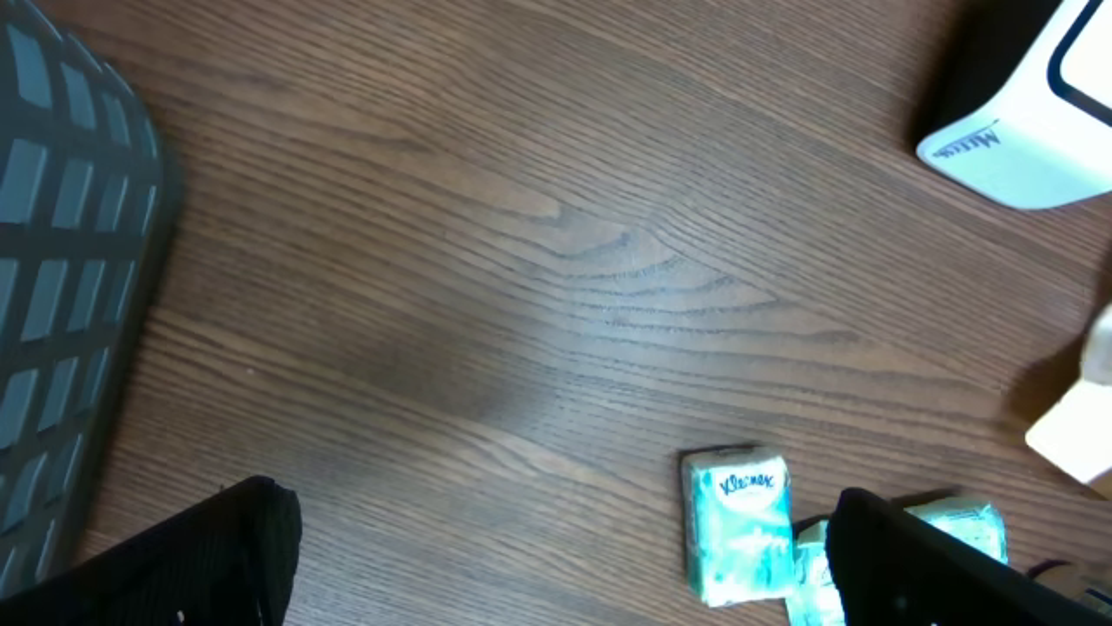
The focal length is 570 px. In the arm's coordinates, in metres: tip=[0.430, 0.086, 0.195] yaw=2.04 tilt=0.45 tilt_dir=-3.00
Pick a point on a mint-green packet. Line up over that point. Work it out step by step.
Mint-green packet: at (735, 479)
Where the gripper would land: (496, 367)
Error right in the picture ≈ 0.120 m
Error up in the picture ≈ -0.055 m
Picture right, in the arm's axes = (cos(yaw), sin(yaw)) = (cos(2.04), sin(2.04)) = (-0.452, 0.892)
Picture up, in the arm's axes = (-sin(yaw), cos(yaw)) = (-0.892, -0.452)
Move = error right · picture right + error up · picture up = 0.120 · (-0.452, 0.892) + (-0.055) · (-0.892, -0.452) = (-0.005, 0.132) m
New position = tip + move = (0.430, 0.086) + (-0.005, 0.132) = (0.425, 0.218) m
Distance to move = √((-0.005)² + 0.132²) = 0.132 m
Lined up already (within 0.02 m)? 0.132 ≥ 0.02, so no
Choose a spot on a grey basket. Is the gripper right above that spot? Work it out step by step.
Grey basket: at (91, 188)
Where the gripper would land: (496, 367)
Error right in the picture ≈ -0.138 m
Error up in the picture ≈ 0.071 m
Picture right, in the arm's axes = (cos(yaw), sin(yaw)) = (cos(2.04), sin(2.04)) = (-0.452, 0.892)
Picture up, in the arm's axes = (-sin(yaw), cos(yaw)) = (-0.892, -0.452)
Move = error right · picture right + error up · picture up = -0.138 · (-0.452, 0.892) + 0.071 · (-0.892, -0.452) = (-0.001, -0.155) m
New position = tip + move = (0.430, 0.086) + (-0.001, -0.155) = (0.429, -0.069) m
Distance to move = √((-0.001)² + (-0.155)²) = 0.155 m
Lined up (within 0.02 m)? 0.155 ≥ 0.02, so no
